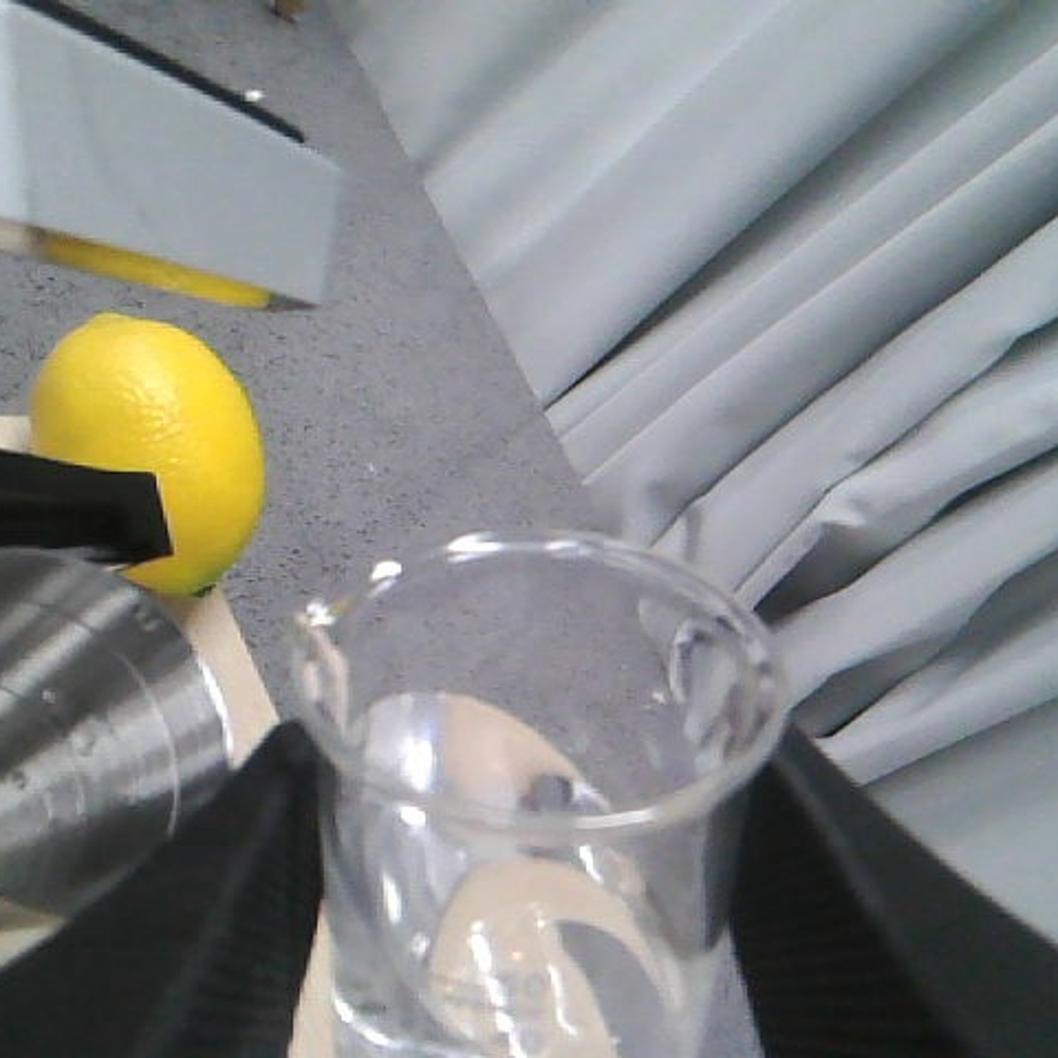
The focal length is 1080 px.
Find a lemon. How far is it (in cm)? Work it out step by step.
Position in the image: (133, 395)
Edges: (72, 330), (239, 552)
Size in the image = √((239 − 72)² + (552 − 330)²) = 278 px
Real size ≈ 8.1 cm
Distance from the camera = focal length × real size ÷ size in the image = 1080 × 8.1 ÷ 278 = 31.5 cm
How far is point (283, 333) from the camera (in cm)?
52.1
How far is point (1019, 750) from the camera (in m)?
0.568
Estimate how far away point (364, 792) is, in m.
0.095
